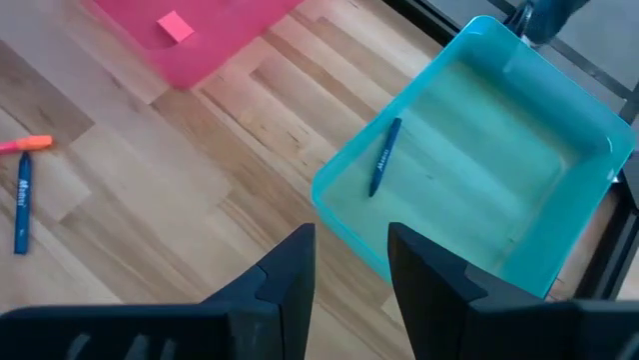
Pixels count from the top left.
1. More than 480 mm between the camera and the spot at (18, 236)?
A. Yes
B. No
B.
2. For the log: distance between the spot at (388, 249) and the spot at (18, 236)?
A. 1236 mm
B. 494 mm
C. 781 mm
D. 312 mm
D.
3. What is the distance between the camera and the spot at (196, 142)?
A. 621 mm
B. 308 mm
B.
